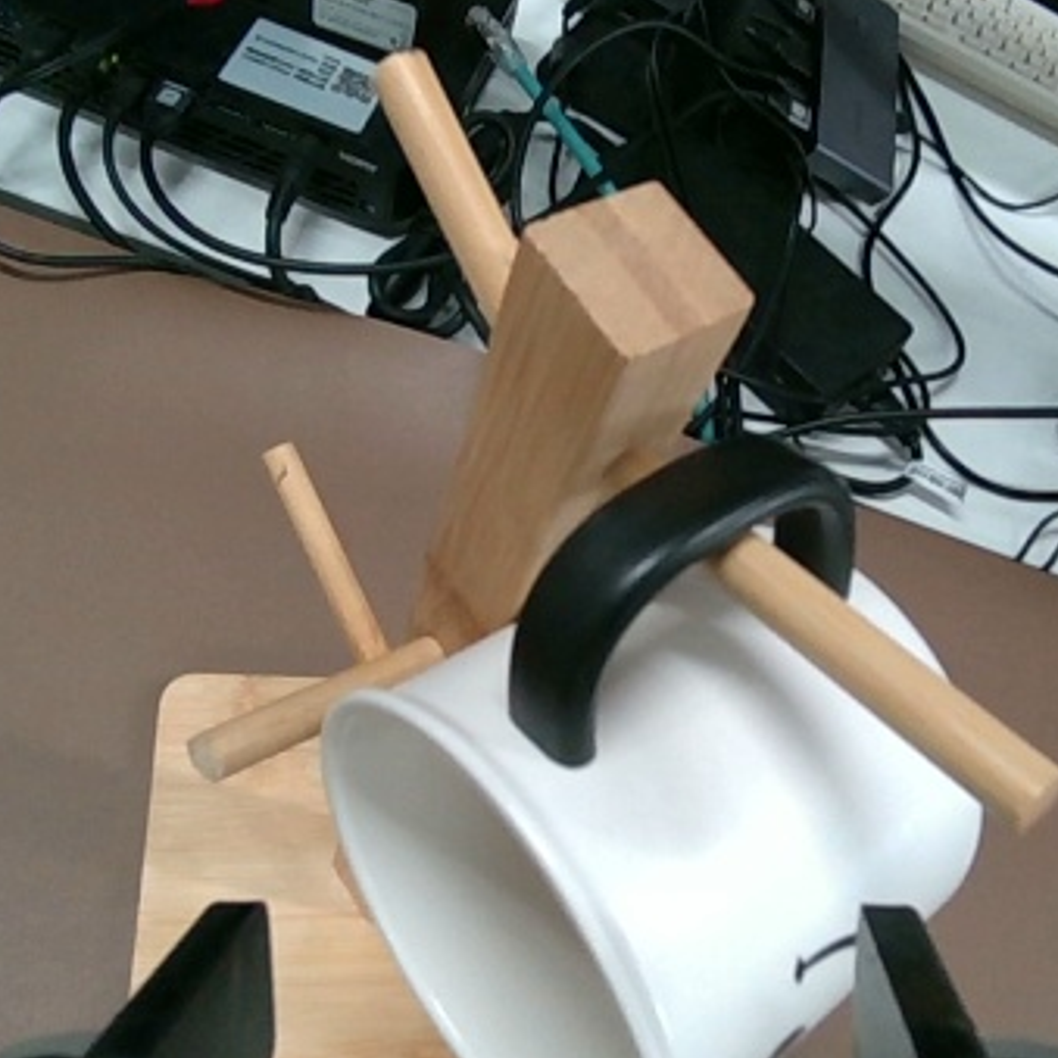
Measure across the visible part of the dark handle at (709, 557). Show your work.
Real size ≈ 6.0 cm
Endpoints: (510, 690), (836, 474)
Size in the image = √((836 − 510)² + (690 − 474)²) = 391 px
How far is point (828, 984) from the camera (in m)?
0.191
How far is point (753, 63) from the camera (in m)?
0.697
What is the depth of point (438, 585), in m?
0.245
